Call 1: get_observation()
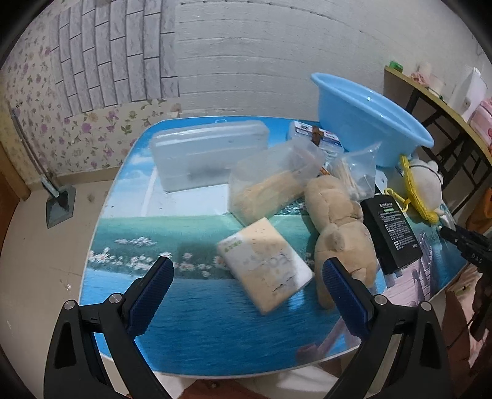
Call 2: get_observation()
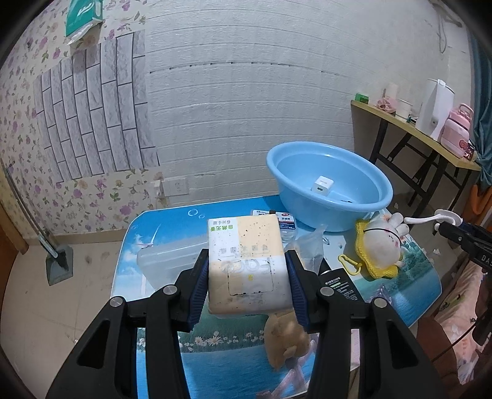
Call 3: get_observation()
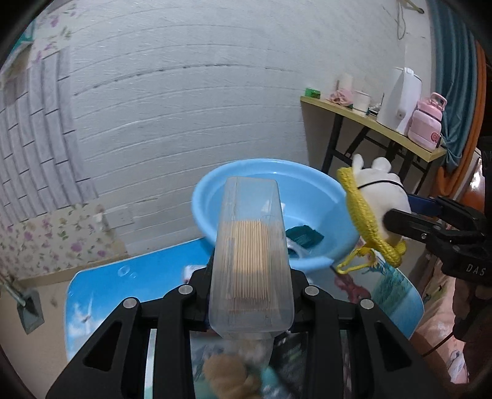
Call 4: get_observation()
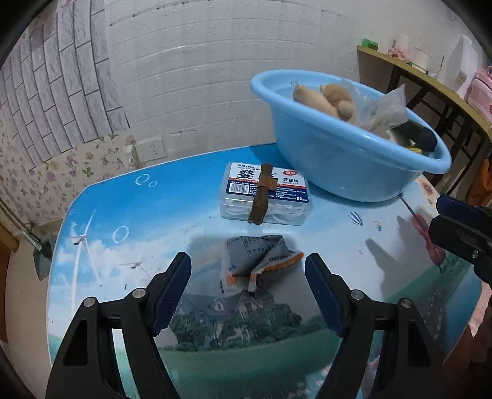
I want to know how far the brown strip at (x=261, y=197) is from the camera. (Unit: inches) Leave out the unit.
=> 5.8
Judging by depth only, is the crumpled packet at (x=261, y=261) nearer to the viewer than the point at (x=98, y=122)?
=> Yep
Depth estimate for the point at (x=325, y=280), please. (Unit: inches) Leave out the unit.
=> 3.1
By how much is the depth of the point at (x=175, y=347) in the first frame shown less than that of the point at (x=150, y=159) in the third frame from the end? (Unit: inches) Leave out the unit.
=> 24.3
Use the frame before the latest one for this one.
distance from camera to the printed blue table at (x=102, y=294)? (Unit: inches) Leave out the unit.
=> 8.3
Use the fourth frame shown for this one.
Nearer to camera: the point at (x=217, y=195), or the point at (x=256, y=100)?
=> point at (x=217, y=195)
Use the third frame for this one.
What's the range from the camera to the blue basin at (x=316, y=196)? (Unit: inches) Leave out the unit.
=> 13.6
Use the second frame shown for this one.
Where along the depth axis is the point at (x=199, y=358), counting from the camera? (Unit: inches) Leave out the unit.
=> 6.3
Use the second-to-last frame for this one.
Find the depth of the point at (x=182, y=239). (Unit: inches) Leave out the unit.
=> 35.2
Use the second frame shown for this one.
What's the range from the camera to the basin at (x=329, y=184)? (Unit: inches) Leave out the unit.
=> 15.8
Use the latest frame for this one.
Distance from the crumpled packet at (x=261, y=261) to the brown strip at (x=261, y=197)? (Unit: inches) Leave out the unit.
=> 2.0
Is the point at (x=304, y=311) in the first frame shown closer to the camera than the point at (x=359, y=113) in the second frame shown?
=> Yep
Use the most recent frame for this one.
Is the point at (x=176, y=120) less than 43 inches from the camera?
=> Yep
